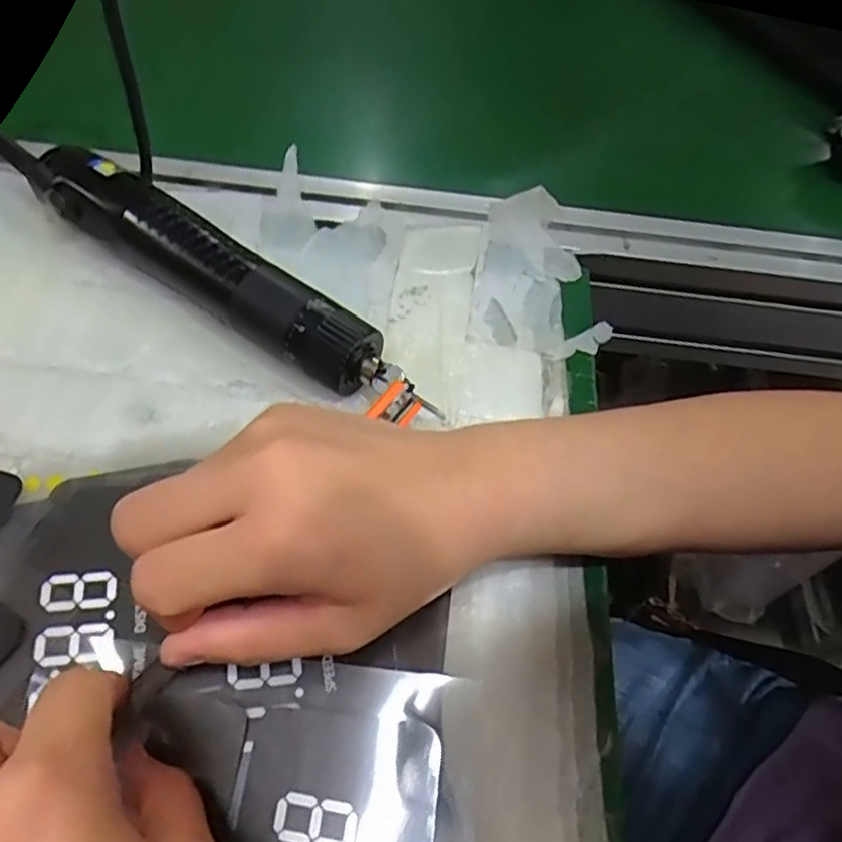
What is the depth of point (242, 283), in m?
0.28
